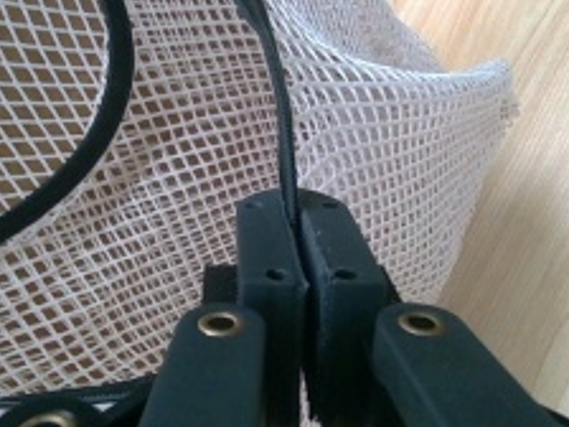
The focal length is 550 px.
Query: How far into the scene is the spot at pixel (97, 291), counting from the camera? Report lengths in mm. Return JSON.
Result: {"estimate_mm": 165}
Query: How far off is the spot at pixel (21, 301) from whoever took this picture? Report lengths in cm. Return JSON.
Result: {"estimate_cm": 15}
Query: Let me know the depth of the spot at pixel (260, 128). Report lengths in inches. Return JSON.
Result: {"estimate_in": 8}
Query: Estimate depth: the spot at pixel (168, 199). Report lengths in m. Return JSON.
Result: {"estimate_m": 0.17}
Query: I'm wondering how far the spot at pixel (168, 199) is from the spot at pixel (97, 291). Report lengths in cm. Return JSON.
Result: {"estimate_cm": 4}
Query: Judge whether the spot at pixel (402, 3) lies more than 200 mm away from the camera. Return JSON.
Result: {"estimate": true}
